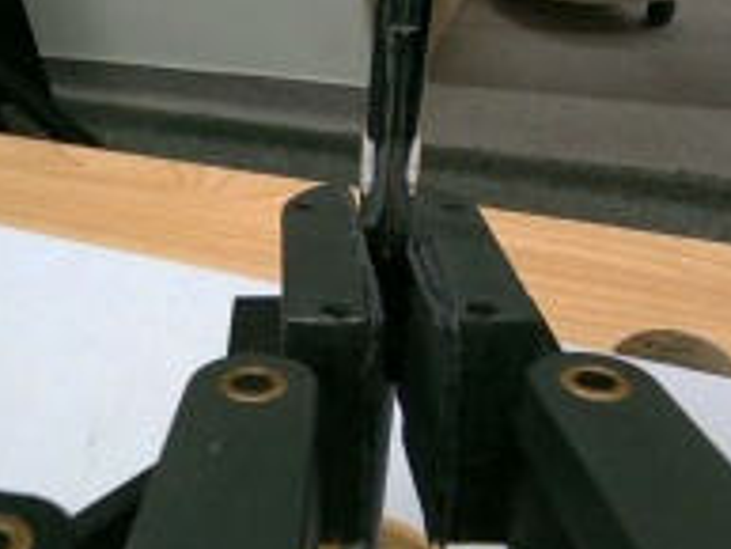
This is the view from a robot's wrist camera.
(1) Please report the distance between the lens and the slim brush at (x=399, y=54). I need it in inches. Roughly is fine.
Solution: Roughly 4 inches.
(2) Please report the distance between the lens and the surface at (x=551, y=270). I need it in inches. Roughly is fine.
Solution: Roughly 15 inches.
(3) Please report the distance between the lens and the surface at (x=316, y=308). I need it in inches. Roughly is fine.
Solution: Roughly 3 inches.
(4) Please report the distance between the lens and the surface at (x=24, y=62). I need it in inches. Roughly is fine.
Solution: Roughly 57 inches.
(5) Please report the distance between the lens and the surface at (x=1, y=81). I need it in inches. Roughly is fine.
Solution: Roughly 57 inches.
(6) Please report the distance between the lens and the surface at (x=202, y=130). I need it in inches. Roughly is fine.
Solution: Roughly 62 inches.
